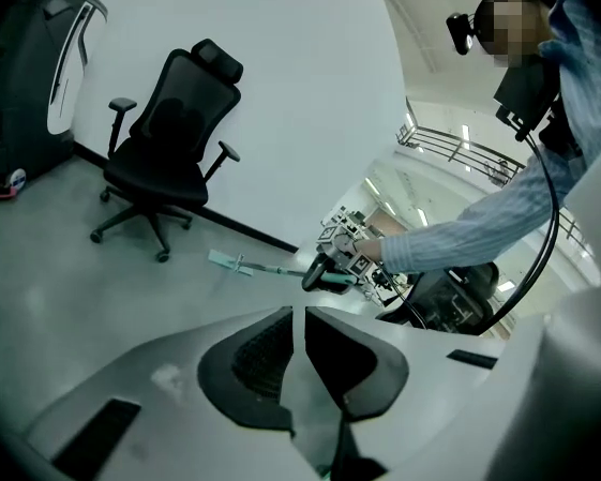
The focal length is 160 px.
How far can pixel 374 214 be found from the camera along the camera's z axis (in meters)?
5.37

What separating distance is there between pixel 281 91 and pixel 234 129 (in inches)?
17.39

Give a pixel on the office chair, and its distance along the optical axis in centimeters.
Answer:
(170,141), 73.8 centimeters

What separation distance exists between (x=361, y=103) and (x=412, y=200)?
3984mm

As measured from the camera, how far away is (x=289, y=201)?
1.54m

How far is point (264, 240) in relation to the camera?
1.73 m

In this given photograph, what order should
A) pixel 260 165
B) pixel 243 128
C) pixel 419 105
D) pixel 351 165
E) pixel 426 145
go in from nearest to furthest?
pixel 243 128 < pixel 260 165 < pixel 351 165 < pixel 426 145 < pixel 419 105

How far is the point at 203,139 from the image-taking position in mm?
860

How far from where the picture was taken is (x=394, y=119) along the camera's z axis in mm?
1266

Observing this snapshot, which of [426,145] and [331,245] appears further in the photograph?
[426,145]

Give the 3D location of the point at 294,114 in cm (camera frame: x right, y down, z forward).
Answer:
(-4.6, -96.0, 102.4)

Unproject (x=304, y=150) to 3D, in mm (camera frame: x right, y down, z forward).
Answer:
(38, -761, 1246)

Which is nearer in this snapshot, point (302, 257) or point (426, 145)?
point (302, 257)

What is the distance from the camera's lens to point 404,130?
9.634 feet

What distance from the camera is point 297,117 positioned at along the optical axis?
104.7 cm

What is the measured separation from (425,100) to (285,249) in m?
5.55

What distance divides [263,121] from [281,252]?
1328mm

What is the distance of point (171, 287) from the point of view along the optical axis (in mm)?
717
